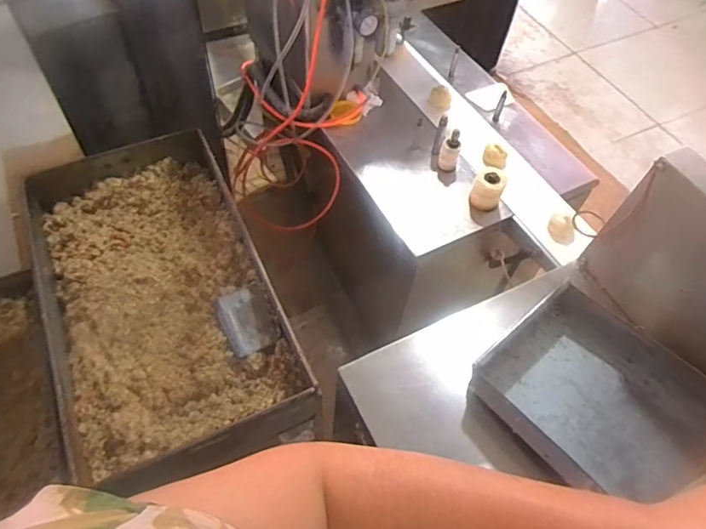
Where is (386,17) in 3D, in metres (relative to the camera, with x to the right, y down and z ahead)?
(0.075, -0.561, 1.145)

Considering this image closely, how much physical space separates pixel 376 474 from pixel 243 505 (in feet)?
0.28

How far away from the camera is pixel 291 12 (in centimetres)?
120.2

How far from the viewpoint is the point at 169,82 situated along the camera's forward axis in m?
1.64

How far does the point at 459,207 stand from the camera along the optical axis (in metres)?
1.19

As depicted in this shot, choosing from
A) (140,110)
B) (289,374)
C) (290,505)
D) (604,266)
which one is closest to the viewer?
(290,505)

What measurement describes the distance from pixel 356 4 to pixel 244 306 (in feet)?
2.33

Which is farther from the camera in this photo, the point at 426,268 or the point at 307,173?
the point at 307,173

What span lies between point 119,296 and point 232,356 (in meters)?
0.29

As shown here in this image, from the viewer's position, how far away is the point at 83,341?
3.298 feet

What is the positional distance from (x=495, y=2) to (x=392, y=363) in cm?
199.5

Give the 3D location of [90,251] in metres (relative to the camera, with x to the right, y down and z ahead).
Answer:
(-0.596, -0.030, 1.132)

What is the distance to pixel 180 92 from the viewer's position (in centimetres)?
170.2

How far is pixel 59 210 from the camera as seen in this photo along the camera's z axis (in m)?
1.18

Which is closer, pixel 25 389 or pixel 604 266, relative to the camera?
pixel 604 266

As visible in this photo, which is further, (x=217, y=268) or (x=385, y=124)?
(x=385, y=124)

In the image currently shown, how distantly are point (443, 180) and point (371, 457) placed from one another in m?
0.97

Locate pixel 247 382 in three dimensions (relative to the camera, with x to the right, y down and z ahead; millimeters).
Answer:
(-217, 242, 1031)

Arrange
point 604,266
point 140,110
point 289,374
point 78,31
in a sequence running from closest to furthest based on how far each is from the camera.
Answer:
point 604,266
point 289,374
point 78,31
point 140,110

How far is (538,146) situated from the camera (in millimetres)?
1353

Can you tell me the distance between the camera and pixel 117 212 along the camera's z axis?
1.24 metres

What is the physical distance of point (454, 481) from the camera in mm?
324

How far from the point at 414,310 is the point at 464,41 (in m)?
1.46
